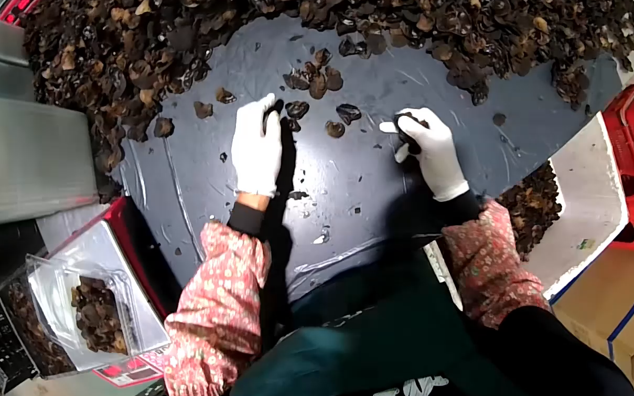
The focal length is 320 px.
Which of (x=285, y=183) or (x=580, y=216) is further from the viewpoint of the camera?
(x=580, y=216)

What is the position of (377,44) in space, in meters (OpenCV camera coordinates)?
(0.100, -0.246, 0.471)

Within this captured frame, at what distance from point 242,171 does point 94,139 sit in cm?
33.9

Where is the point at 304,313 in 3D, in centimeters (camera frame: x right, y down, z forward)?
(-1.7, 16.3, 43.1)

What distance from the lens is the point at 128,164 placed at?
510 millimetres

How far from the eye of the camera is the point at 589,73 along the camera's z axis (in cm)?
44.8

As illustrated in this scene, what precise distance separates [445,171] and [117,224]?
0.501 m

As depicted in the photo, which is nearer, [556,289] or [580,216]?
[556,289]

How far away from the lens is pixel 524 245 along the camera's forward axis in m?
0.823

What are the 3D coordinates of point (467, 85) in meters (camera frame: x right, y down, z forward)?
(0.245, -0.178, 0.455)

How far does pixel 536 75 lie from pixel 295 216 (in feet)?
1.693

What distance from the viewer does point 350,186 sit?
0.498 metres

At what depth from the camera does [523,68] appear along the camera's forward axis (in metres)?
0.454

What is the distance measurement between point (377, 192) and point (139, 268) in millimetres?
395

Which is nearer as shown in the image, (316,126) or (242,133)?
(242,133)

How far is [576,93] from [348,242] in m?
0.526

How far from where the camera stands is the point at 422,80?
0.479 metres

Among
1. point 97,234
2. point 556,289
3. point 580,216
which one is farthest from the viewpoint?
point 580,216

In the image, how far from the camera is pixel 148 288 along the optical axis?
1.422 feet

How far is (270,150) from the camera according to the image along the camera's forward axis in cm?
40.6

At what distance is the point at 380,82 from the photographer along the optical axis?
48.4 cm

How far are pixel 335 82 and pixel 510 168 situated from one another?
33.8 centimetres

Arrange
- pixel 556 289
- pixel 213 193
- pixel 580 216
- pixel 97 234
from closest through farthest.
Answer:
pixel 97 234, pixel 213 193, pixel 556 289, pixel 580 216
